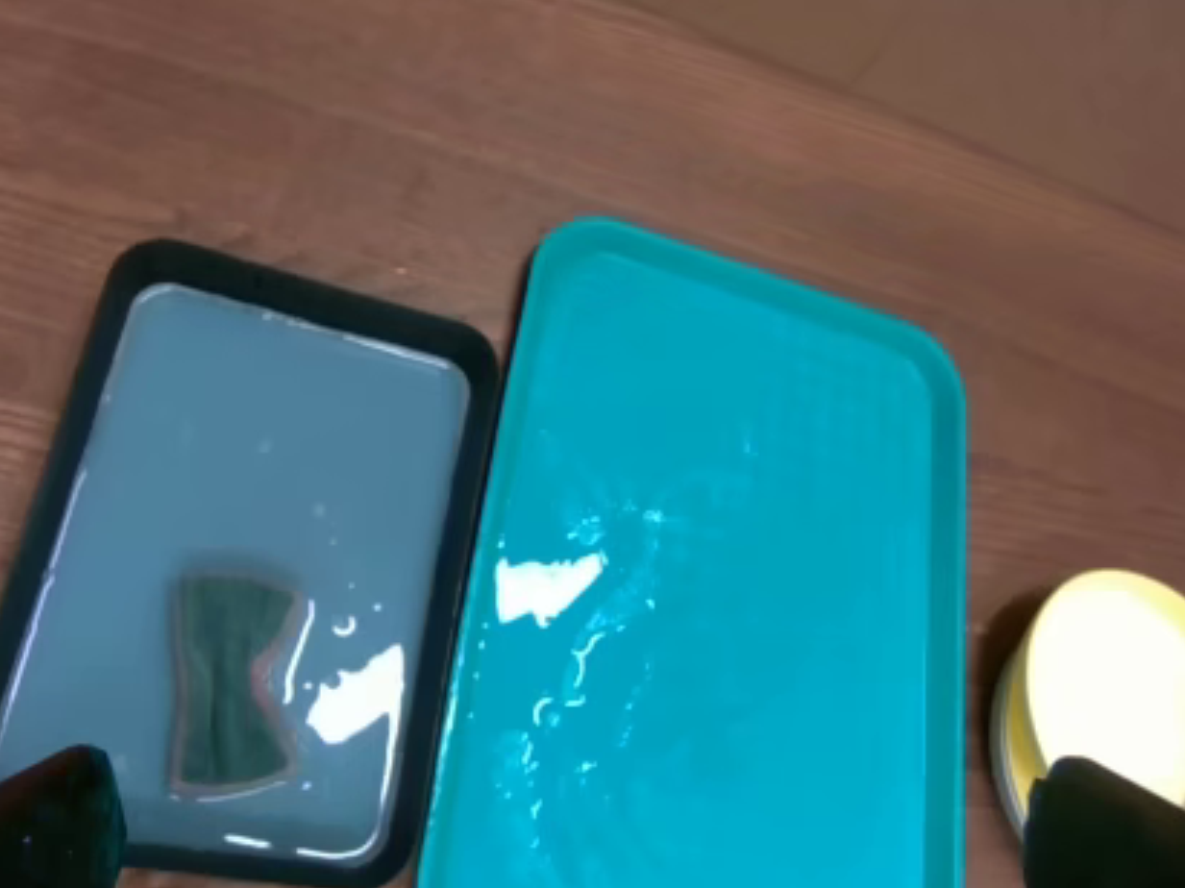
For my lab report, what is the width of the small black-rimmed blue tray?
around 19.6 cm

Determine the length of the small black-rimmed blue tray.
around 27.6 cm

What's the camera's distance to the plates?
around 60.0 cm

